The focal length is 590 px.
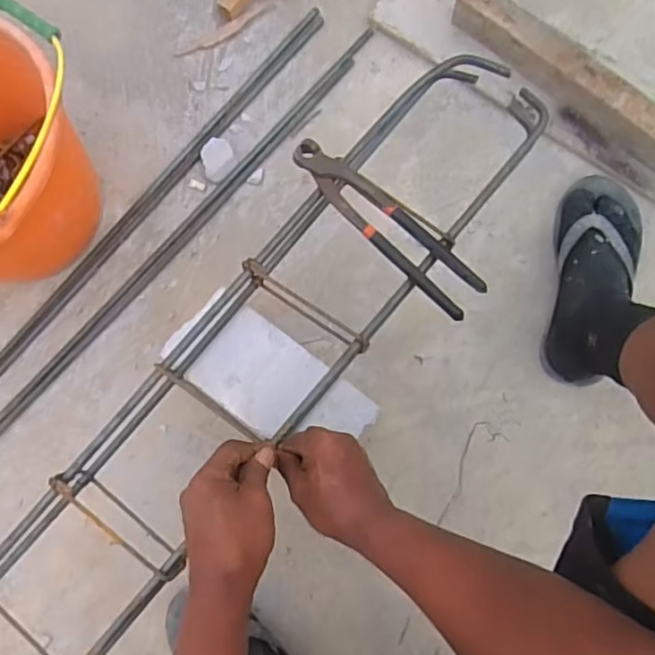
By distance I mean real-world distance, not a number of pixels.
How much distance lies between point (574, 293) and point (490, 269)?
0.438 ft

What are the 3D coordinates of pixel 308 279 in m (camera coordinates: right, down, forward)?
(-0.026, -0.065, 0.806)

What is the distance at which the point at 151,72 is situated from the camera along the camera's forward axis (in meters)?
0.869

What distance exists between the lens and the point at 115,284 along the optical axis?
2.716ft

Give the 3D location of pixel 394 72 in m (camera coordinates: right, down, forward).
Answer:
(0.094, -0.359, 0.839)

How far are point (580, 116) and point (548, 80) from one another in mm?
65

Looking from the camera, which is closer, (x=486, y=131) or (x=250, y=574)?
(x=250, y=574)

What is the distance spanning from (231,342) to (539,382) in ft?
1.293

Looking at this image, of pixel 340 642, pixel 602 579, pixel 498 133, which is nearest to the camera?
pixel 602 579

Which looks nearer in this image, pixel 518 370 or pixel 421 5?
pixel 518 370

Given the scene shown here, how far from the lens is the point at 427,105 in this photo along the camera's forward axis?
0.820 m

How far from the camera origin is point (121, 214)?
0.839 m

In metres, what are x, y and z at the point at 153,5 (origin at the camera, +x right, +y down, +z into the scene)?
(-0.257, -0.474, 0.876)

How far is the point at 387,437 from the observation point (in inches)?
30.28

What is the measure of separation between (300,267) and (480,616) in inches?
20.94

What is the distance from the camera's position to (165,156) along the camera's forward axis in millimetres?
845

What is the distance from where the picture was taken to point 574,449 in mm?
743

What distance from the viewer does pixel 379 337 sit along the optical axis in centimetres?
78.1

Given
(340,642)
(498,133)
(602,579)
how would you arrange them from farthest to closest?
(498,133)
(340,642)
(602,579)

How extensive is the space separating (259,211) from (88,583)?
0.545 m

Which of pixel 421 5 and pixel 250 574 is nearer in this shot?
pixel 250 574

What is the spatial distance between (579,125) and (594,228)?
15.5cm

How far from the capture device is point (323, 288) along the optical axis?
802mm
